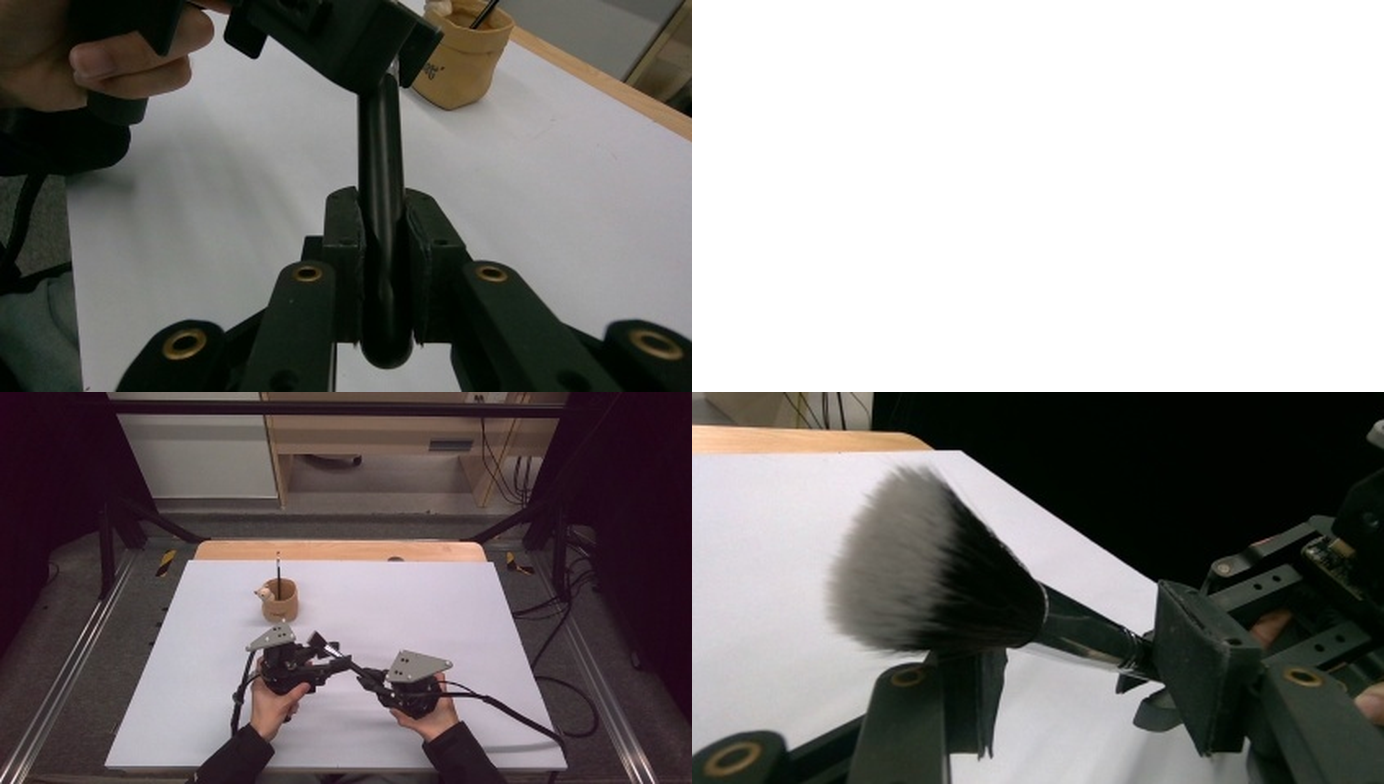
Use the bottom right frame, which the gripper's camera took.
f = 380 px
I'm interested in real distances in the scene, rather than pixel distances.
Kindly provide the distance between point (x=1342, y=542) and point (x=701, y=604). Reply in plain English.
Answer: Measured in 3D, the distance from point (x=1342, y=542) to point (x=701, y=604) is 12.9 inches.
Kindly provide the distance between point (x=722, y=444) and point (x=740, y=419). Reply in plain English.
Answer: The estimated distance from point (x=740, y=419) to point (x=722, y=444) is 61.9 inches.
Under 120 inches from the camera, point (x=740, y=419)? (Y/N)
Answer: Y
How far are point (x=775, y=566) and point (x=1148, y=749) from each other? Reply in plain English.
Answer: distance from point (x=775, y=566) to point (x=1148, y=749) is roughly 11.3 inches
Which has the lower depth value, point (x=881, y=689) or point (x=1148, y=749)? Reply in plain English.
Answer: Of point (x=881, y=689) and point (x=1148, y=749), the camera is closer to point (x=881, y=689).
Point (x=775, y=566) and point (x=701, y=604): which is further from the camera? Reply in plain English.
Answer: Of point (x=775, y=566) and point (x=701, y=604), the more distant from the viewpoint is point (x=775, y=566).
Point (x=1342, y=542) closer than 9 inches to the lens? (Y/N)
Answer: Y
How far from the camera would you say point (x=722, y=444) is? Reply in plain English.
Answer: The picture puts point (x=722, y=444) at a depth of 15.0 inches.
